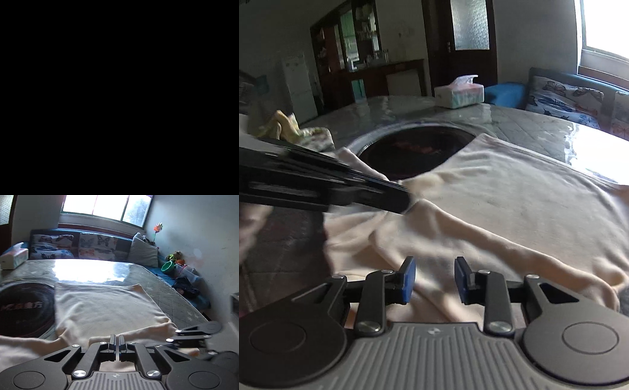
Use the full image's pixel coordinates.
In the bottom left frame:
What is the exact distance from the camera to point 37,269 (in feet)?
1.342

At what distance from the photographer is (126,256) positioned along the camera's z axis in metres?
2.259

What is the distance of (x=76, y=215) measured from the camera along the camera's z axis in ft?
7.051

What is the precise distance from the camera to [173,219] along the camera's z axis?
226.0 centimetres

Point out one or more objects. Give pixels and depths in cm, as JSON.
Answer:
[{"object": "quilted table", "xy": [170, 292], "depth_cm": 53.4}, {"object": "tissue box", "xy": [13, 257], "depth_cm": 34.3}, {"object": "cream long-sleeved garment", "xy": [102, 306], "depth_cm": 30.8}, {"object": "dark round hotplate", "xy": [17, 309], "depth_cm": 22.3}]

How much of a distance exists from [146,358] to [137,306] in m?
0.274

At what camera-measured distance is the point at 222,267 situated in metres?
1.488

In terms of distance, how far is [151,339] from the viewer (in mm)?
249

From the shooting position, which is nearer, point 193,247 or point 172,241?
point 193,247

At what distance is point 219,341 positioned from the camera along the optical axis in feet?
0.414

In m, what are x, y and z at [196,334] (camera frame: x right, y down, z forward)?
(0.128, 0.066, 0.172)

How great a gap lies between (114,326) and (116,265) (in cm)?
44.4

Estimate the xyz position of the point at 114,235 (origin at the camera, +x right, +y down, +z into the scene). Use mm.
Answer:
(-93, -997, 2070)

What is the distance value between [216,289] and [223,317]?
46.5 cm

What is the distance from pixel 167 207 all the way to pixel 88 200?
178.5 centimetres

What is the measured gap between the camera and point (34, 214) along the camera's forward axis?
131.9cm

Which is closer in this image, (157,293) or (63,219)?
(157,293)

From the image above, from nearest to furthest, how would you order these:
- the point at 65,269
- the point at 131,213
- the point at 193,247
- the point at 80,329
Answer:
the point at 80,329 < the point at 65,269 < the point at 193,247 < the point at 131,213
